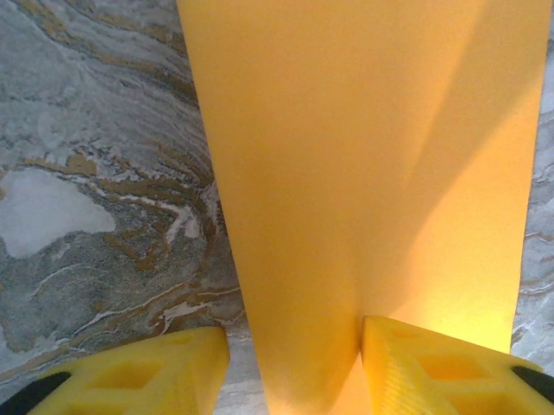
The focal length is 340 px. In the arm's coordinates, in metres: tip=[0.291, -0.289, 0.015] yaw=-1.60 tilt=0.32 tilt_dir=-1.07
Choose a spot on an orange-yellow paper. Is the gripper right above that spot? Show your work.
Orange-yellow paper: pixel (370, 124)
Going straight down, the gripper lands at: (286, 335)
Offset right in the picture ~ 0.020 m
Offset up in the picture ~ 0.056 m
Picture right, in the arm's axes = (cos(yaw), sin(yaw)) = (cos(-1.60), sin(-1.60)) = (-0.029, -1.000)
Picture up, in the arm's axes = (-sin(yaw), cos(yaw)) = (1.000, -0.029)
Move = offset right * picture right + offset up * picture up = 0.020 * (-0.029, -1.000) + 0.056 * (1.000, -0.029) = (0.055, -0.022) m
Goal = tip + move = (0.291, -0.289) + (0.055, -0.022) = (0.346, -0.311) m
Distance to move = sqrt(0.055**2 + (-0.022)**2) = 0.059 m
Lined up (within 0.02 m)? 0.059 >= 0.02, so no
